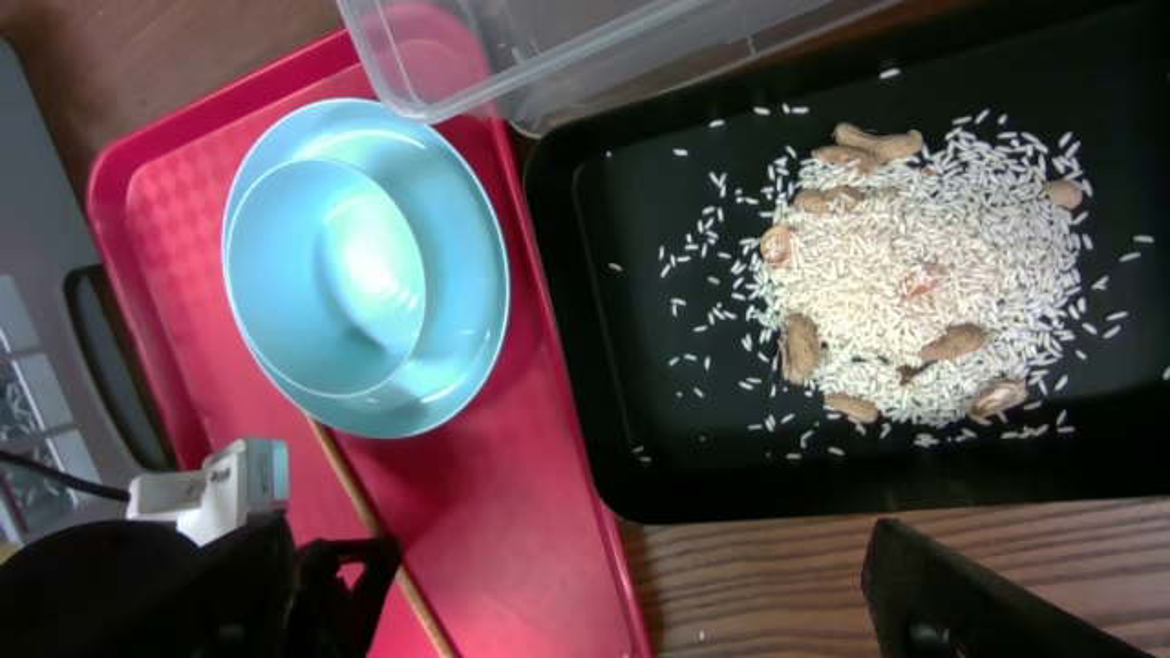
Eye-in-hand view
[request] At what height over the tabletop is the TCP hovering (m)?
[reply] The fingertips are 0.209 meters off the tabletop.
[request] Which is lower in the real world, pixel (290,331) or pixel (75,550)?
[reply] The one that's lower is pixel (290,331).
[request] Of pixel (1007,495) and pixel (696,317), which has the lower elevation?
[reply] Of pixel (1007,495) and pixel (696,317), pixel (696,317) is lower.
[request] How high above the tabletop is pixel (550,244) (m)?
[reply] Relative to the tabletop, the height of pixel (550,244) is 0.026 meters.
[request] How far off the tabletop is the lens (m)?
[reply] The camera is 0.289 meters above the tabletop.
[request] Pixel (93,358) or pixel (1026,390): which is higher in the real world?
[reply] The one that's higher is pixel (93,358).
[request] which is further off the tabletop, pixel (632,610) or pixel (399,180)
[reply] Of pixel (632,610) and pixel (399,180), pixel (399,180) is higher.
